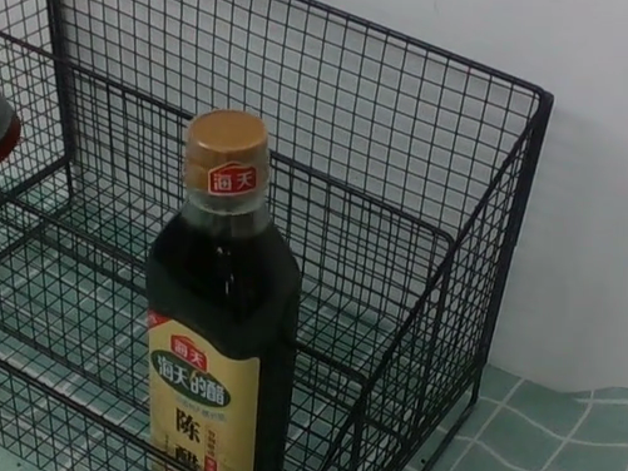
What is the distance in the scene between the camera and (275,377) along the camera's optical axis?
52.8 cm

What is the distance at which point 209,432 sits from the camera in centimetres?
54.8

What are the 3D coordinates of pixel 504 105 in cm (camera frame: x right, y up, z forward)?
(11.0, 7.5, 65.9)

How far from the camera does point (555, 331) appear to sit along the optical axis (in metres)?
0.741

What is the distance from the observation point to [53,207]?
88.2 cm

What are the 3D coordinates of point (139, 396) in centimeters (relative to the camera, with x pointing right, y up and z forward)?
(-11.3, -10.4, 73.2)

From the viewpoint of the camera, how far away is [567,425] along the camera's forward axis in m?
0.738

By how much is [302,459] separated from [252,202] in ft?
0.875

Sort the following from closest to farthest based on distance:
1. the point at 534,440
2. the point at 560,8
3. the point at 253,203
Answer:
the point at 253,203 < the point at 560,8 < the point at 534,440

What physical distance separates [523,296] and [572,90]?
15.7cm

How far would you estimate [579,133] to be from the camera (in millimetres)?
649

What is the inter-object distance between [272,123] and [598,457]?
0.300 m

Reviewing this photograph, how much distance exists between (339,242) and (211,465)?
0.823ft

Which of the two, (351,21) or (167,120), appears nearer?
(351,21)

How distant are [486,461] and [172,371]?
0.846 feet

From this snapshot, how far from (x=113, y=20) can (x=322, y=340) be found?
10.19 inches

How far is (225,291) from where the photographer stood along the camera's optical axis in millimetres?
492

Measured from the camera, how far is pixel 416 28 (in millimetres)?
662

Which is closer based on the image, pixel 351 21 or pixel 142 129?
pixel 351 21

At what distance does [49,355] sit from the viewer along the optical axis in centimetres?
75.3

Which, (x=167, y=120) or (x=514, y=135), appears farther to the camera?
(x=167, y=120)

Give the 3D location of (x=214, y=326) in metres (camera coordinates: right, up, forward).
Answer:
(-0.044, -0.040, 0.500)

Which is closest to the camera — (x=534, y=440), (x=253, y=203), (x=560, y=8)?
(x=253, y=203)
